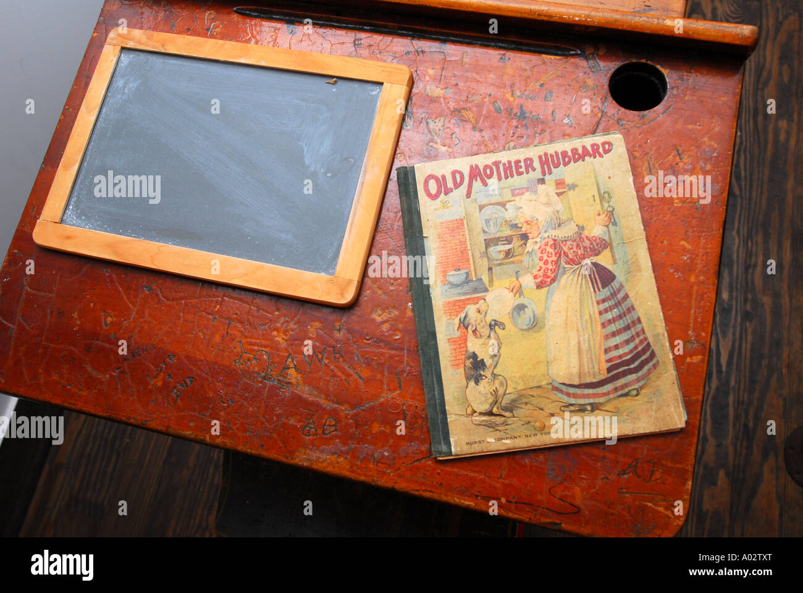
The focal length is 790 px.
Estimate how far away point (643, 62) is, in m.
0.644
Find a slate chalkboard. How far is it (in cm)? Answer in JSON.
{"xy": [229, 162], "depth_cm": 66.3}
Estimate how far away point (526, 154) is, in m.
0.632
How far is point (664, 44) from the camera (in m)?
0.641
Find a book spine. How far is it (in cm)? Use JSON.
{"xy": [425, 315], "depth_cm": 61.6}
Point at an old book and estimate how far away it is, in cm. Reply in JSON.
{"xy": [537, 299], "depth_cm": 60.6}
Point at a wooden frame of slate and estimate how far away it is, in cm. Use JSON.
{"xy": [213, 260], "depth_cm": 63.8}
